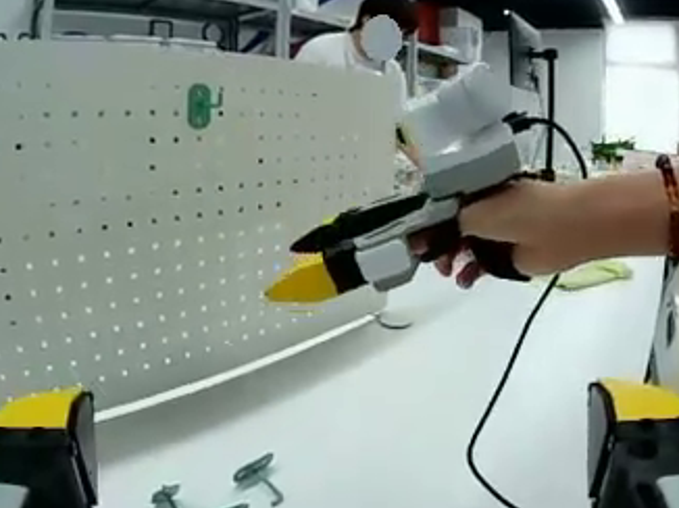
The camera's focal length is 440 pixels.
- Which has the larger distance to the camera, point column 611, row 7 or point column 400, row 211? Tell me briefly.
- Point column 611, row 7 is farther.
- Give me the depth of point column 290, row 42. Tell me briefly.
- I'd say 309.5 centimeters.
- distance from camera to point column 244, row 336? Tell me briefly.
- Around 51.4 centimeters.
